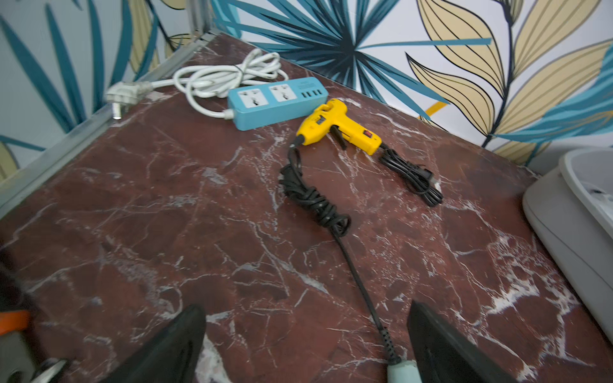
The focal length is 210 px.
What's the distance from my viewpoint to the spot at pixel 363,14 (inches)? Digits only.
14.8

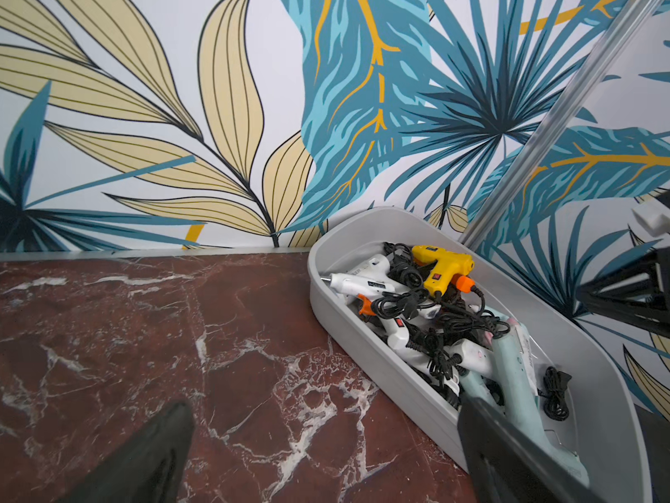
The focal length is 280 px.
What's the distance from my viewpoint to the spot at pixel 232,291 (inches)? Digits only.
16.9

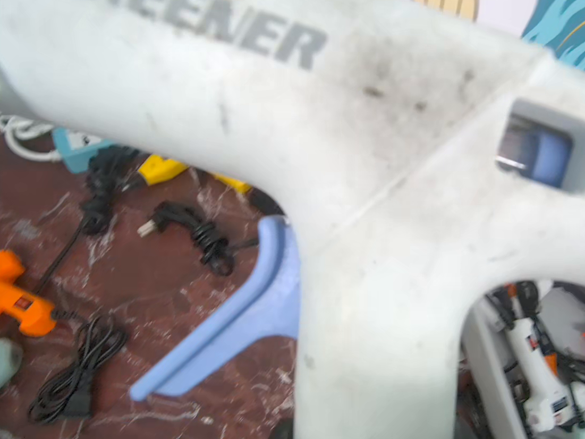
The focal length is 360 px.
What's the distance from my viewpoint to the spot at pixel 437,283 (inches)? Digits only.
2.4

